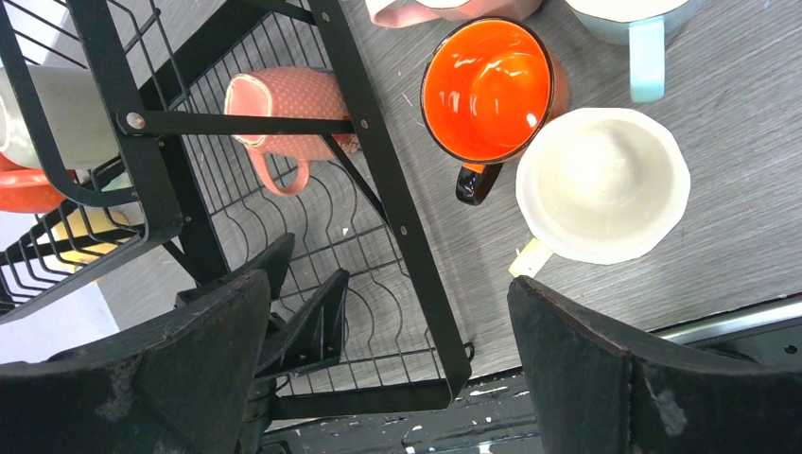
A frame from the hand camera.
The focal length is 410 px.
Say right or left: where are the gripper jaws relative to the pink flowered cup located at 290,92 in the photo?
Right.
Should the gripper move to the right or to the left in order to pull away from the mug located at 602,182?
Left.
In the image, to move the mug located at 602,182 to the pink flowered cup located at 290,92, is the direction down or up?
Up.
